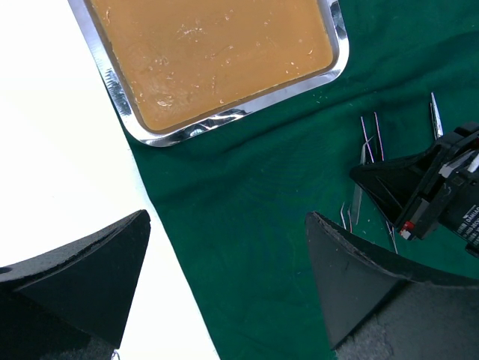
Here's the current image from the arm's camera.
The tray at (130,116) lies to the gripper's left.
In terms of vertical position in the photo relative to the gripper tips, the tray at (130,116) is further up.
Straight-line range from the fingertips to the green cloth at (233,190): 7.1 in.
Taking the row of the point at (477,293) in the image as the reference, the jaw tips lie above it.
